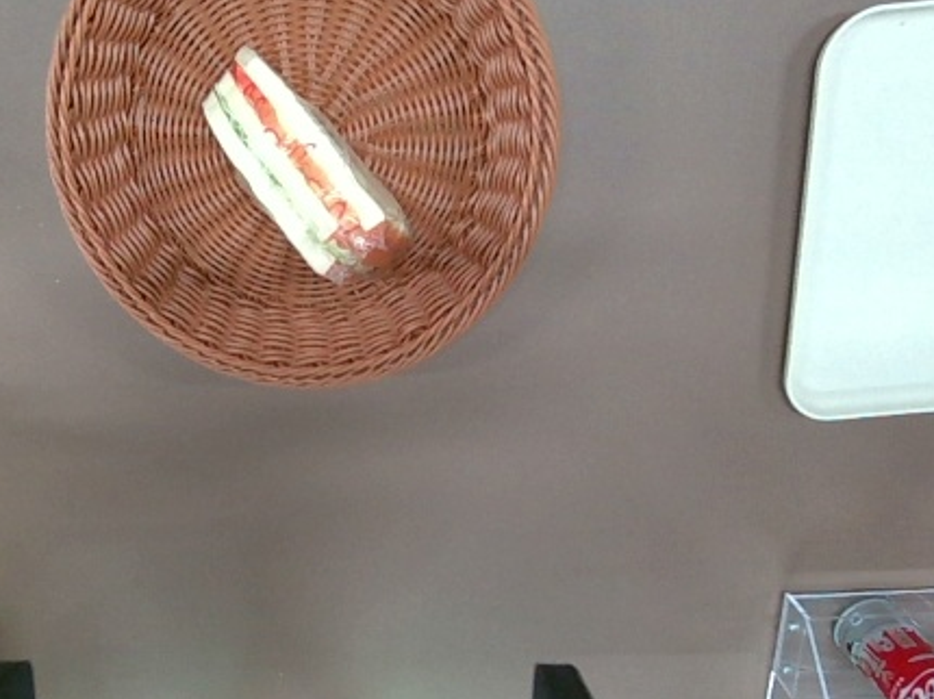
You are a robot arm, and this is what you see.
For the log: distance between the sandwich @ (303, 168) and the basket @ (142, 200)? (in inches) A rough figure will do.
=> 5 in
Quick one: is the sandwich under 1 in wide? (Y/N)
=> N
Give me the depth of the sandwich. (in inches) A rough figure will do.
=> 17 in
What's the range from the camera to the basket? (in inches) A rough figure will do.
=> 21 in
